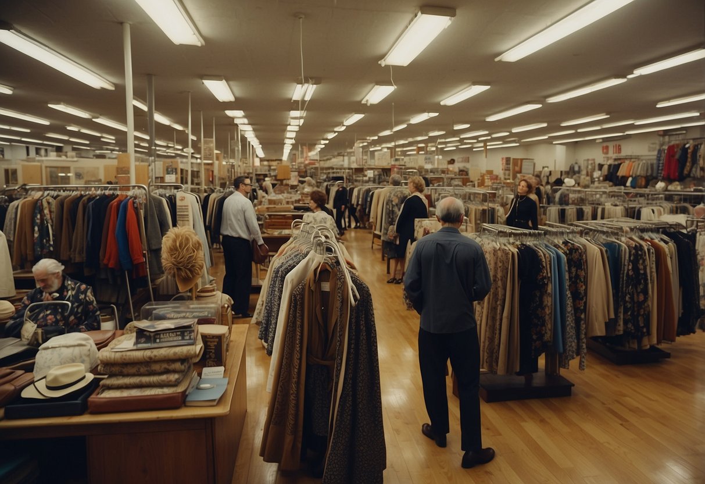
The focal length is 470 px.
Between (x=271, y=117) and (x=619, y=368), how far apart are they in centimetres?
1182

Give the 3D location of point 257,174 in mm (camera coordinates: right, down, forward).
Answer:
(-4027, -2836, 19734)

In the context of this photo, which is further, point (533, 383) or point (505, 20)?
point (505, 20)

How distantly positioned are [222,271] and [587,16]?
284 inches

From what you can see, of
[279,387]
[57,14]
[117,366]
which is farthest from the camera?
[57,14]

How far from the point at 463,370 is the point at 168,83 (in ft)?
27.5

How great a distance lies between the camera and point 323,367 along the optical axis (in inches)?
103

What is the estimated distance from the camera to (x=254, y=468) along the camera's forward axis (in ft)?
9.70

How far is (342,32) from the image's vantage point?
6035 mm

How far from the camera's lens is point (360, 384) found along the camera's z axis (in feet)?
8.11

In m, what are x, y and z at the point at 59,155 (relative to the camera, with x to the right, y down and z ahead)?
(-11.39, -3.35, 18.16)

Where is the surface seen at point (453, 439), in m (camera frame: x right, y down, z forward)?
(0.72, 1.42, 3.36)

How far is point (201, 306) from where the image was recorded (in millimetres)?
2863

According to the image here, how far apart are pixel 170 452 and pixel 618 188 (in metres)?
10.6

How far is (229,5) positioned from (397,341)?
4.18 m

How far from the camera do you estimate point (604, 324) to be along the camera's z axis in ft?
13.2

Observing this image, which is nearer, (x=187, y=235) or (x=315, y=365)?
(x=315, y=365)

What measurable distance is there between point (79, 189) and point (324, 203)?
3.62m

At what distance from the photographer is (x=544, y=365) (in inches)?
179

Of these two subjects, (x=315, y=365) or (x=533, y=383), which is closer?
(x=315, y=365)

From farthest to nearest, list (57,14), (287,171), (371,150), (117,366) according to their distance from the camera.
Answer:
(371,150) > (287,171) > (57,14) > (117,366)

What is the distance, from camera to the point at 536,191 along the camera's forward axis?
9.02 meters

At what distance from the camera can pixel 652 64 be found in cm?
732
